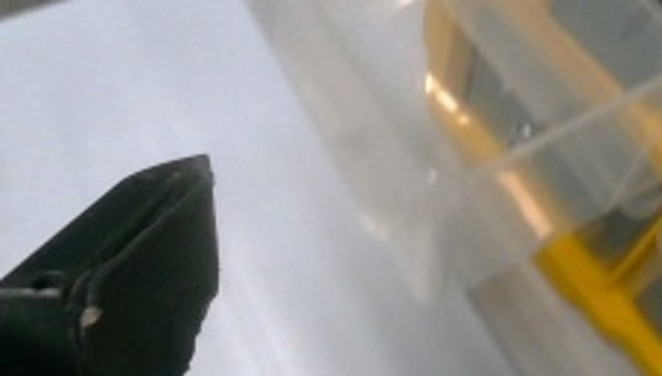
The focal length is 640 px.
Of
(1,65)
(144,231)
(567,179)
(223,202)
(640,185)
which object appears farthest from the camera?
(1,65)

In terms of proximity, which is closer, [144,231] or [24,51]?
[144,231]

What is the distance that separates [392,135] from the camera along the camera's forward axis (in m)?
0.118

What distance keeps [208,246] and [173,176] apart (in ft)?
0.038

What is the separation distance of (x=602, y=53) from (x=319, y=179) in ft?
0.654

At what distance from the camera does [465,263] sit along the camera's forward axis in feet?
0.512

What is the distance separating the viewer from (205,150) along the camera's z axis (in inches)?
14.30

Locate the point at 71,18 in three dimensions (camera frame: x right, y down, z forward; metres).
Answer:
(-0.162, -0.108, 0.420)

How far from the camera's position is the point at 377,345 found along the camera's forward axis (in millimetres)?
301

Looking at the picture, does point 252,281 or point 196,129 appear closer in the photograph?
point 252,281

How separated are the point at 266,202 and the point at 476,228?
0.709 feet

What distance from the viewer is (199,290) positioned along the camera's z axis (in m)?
0.091

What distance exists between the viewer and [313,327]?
308mm

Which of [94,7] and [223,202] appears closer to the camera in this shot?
[223,202]

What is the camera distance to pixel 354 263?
0.323m

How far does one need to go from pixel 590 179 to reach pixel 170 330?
0.110m

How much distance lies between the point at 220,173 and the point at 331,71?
0.770 feet

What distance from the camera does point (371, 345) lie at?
0.302m

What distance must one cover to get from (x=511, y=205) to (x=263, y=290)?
20.1 centimetres

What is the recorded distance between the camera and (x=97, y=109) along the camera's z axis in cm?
38.2

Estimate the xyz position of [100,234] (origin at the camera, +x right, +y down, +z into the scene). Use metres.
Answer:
(-0.026, 0.005, 0.075)

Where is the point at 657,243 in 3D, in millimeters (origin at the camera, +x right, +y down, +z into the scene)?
(125, 21, 230)

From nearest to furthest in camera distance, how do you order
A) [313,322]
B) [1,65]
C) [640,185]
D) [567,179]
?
[567,179]
[640,185]
[313,322]
[1,65]
